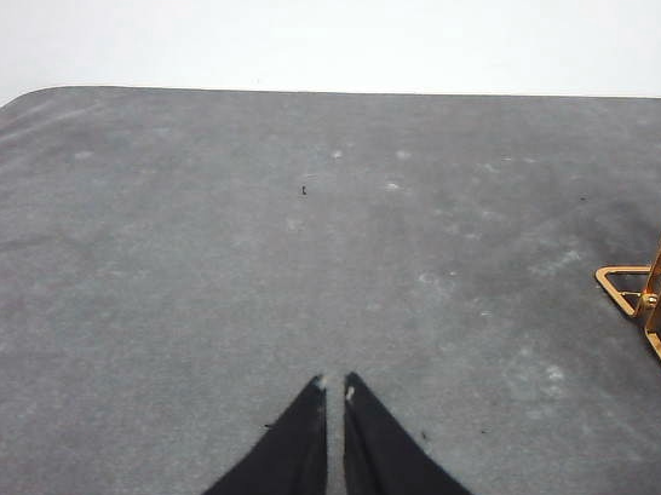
please estimate depth for the point at (155, 253)
(in centimeters) Digits only.
Answer: 38
Estimate how far from the lens the point at (654, 42) is. (in centimeters) Digits only.
Answer: 67
What depth would a depth sensor at the camera report for the point at (275, 493), in centimeters? Digits only.
Answer: 8
For this photo, is the point at (265, 226) or the point at (413, 91) closer to the camera?
Answer: point at (265, 226)
How distant is the point at (155, 253) from the point at (604, 80), in centimeters? Digits only.
Answer: 60
